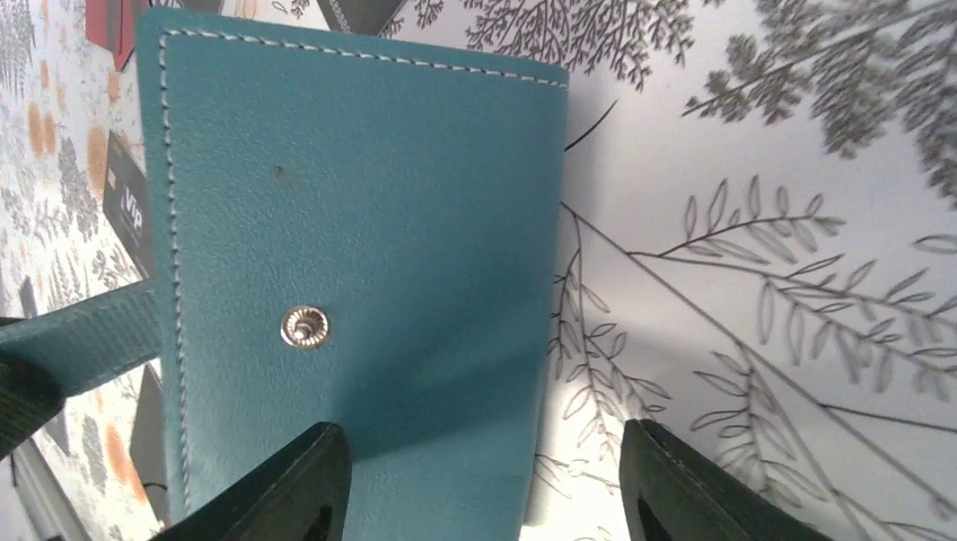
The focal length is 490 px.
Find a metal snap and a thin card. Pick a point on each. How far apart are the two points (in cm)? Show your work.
Metal snap: pixel (304, 321), depth ≈ 8.9 cm
Thin card: pixel (124, 186), depth ≈ 25.9 cm
Gap in the image plane ≈ 17.0 cm
Depth gap = 25.9 - 8.9 = 17.0 cm
Distance = sqrt(gap in the image plane^2 + depth gap^2) = sqrt(17.0^2 + 17.0^2) = 24.0 cm
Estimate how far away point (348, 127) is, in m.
0.083
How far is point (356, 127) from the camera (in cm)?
8.3
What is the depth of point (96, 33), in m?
0.261
